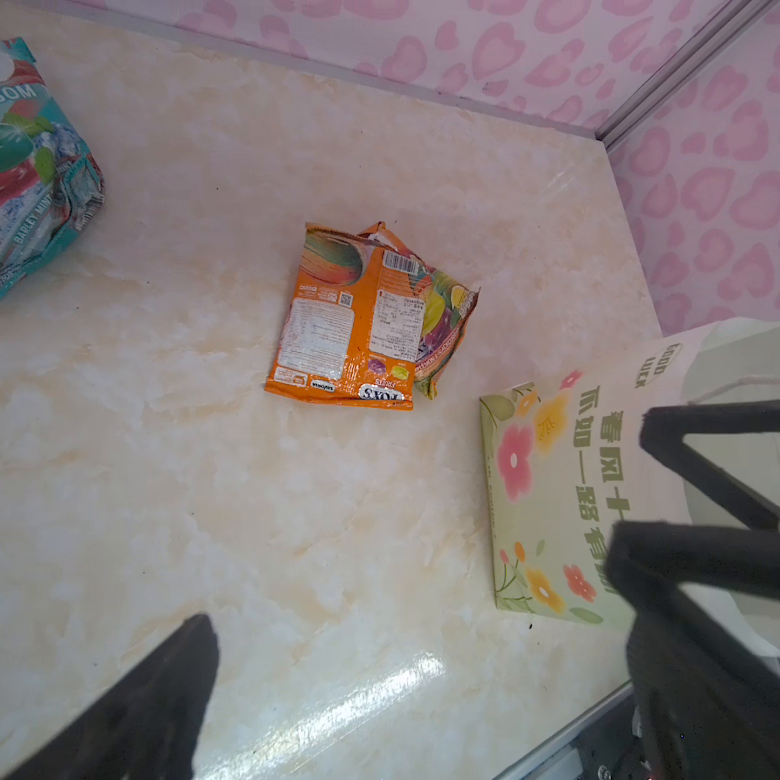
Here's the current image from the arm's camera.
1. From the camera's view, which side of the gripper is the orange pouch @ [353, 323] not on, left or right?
right
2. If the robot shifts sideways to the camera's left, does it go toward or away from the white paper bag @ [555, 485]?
away from
